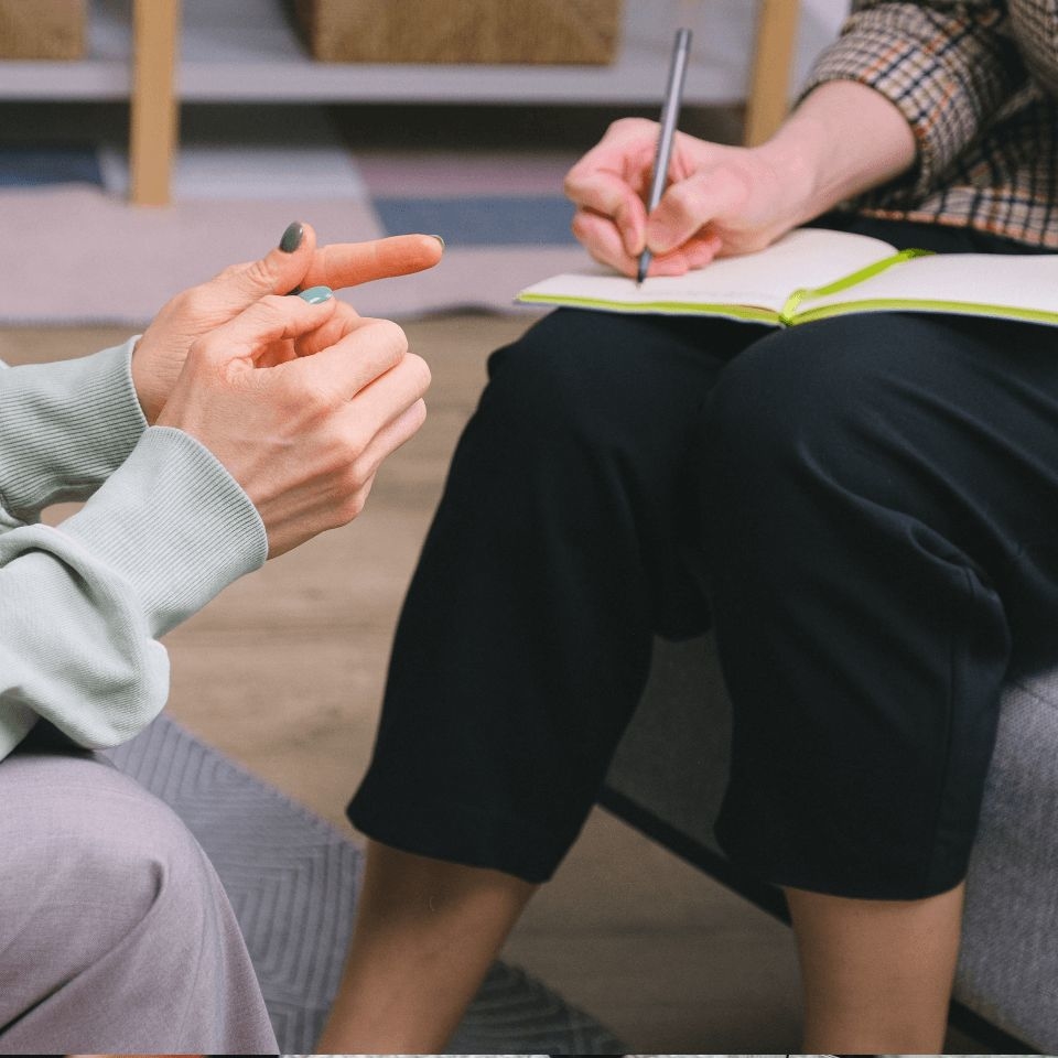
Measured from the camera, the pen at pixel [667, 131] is 1.32 m away.
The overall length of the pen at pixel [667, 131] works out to 0.13 m.
